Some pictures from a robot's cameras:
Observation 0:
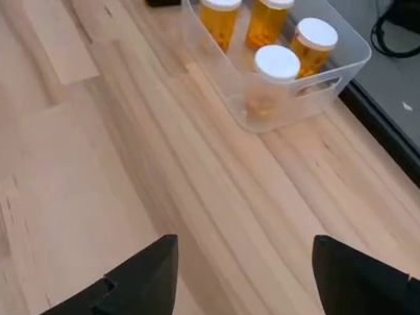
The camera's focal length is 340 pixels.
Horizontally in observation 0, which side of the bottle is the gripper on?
Left.
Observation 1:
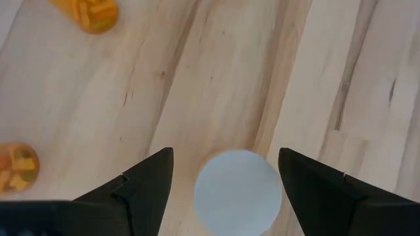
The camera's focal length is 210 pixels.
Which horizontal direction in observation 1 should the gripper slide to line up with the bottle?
Left.
